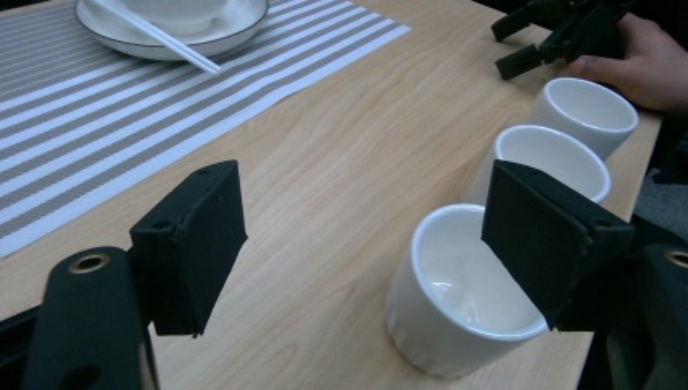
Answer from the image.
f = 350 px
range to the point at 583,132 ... 9 inches.
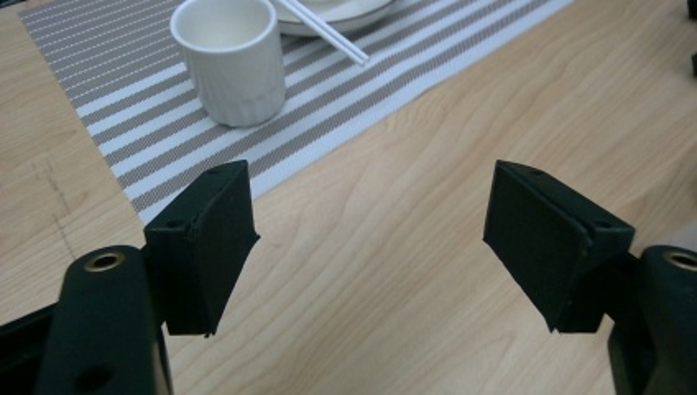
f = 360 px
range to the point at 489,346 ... 7 inches.
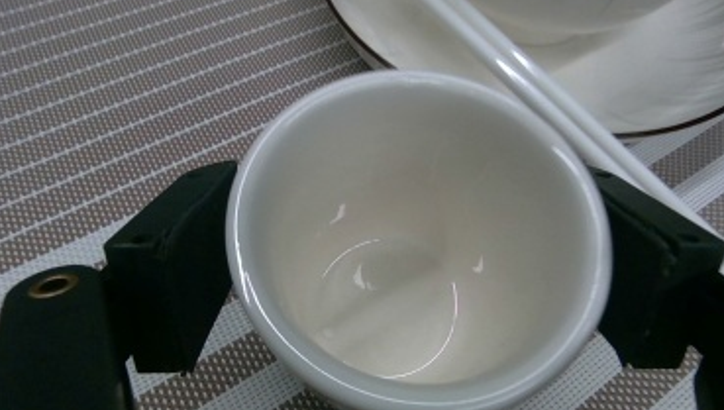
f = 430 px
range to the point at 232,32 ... 8 inches.
